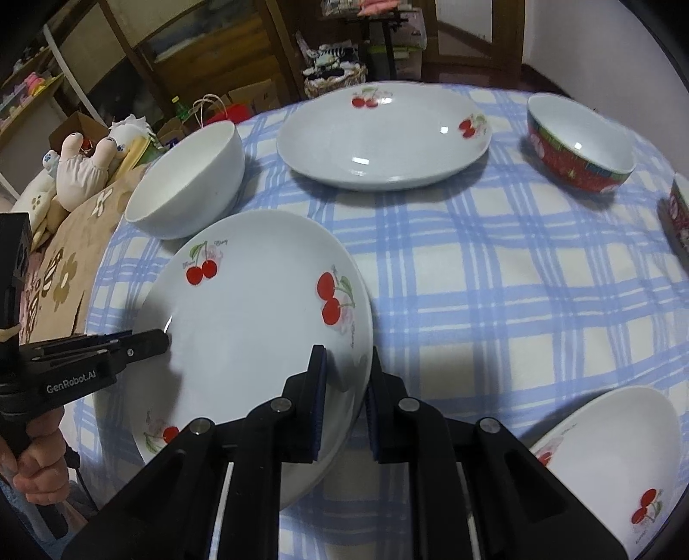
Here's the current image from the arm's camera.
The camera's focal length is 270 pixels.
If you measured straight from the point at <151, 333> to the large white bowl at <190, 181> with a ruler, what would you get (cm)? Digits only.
11.4
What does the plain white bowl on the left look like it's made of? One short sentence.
It looks like it's made of glazed ceramic.
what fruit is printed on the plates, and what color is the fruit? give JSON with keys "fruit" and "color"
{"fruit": "cherries", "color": "red"}
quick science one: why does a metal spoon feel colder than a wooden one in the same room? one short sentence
Metal conducts heat away from your hand faster than wood does.
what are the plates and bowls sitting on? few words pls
On a cloth-covered table
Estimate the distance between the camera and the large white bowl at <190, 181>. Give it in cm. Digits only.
16.2
